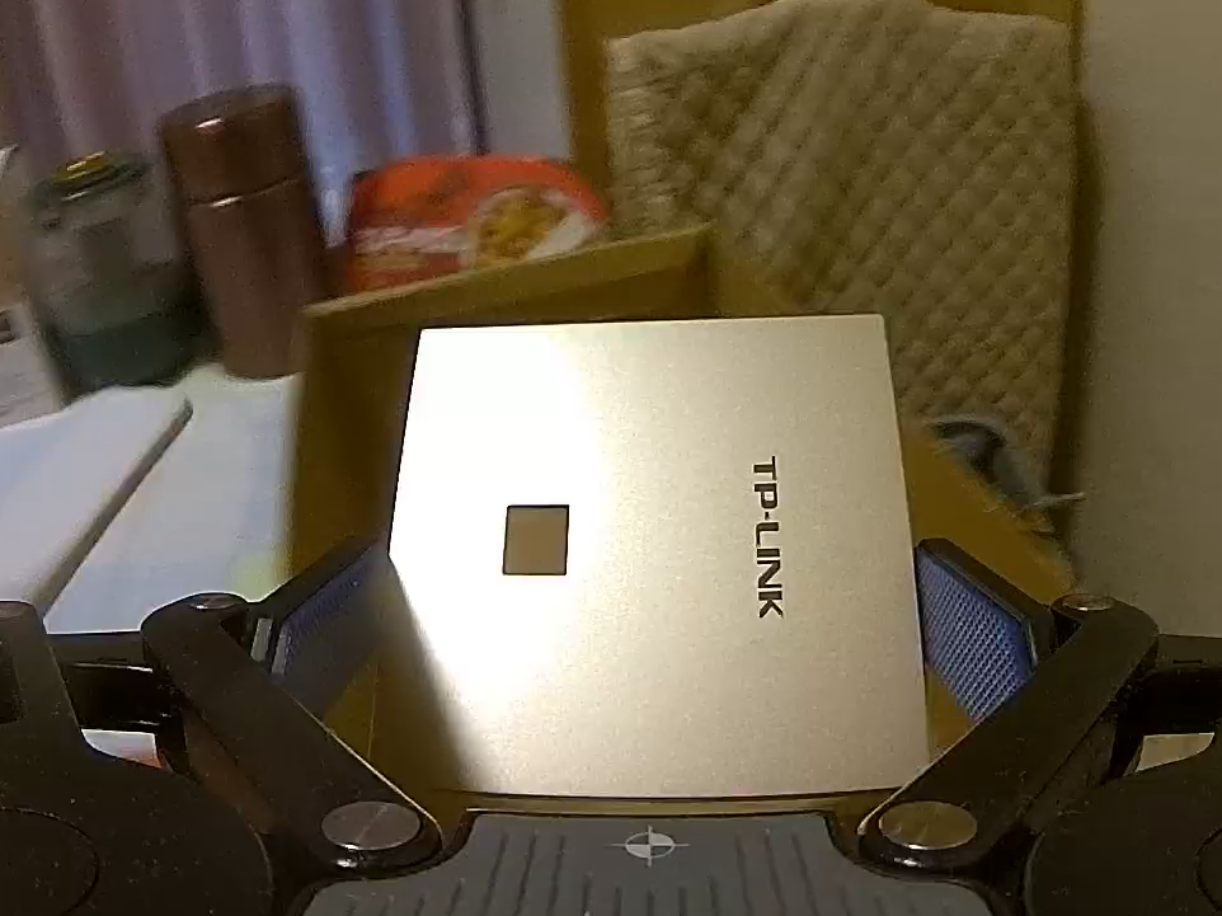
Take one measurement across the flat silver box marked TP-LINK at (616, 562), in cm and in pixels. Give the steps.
True span ≈ 7.8 cm
Edge pixels: (392, 566), (912, 557)
Apparent span = √((912 − 392)² + (566 − 557)²) = 520 px
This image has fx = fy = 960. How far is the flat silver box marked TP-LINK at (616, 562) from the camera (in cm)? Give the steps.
Distance = focal length × true span ÷ apparent span = 960 × 7.8 ÷ 520 = 14.4 cm
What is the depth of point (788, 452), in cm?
14.5
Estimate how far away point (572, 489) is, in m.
0.144
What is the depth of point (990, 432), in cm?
82.4
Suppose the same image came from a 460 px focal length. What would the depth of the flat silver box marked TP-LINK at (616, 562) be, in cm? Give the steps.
Distance = focal length × true span ÷ apparent span = 460 × 7.8 ÷ 520 = 6.9 cm
